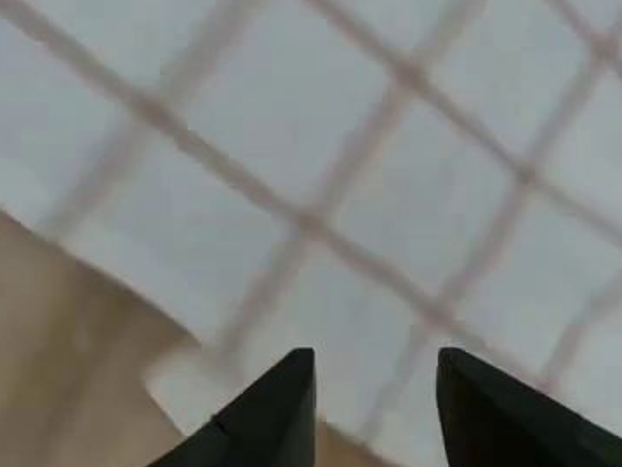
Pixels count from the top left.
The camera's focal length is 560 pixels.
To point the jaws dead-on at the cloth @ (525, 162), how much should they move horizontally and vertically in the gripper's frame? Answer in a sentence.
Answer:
The gripper should go 6.3 cm to the right and 2.5 cm up.
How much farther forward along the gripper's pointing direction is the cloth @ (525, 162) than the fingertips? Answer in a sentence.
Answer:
Along the gripper's pointing direction, the cloth lies ahead of the fingertips by 12.0 cm.
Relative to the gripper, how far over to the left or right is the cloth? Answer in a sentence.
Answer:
The sideways correction needed to align the end effector with the cloth is 6.3 cm to the right.
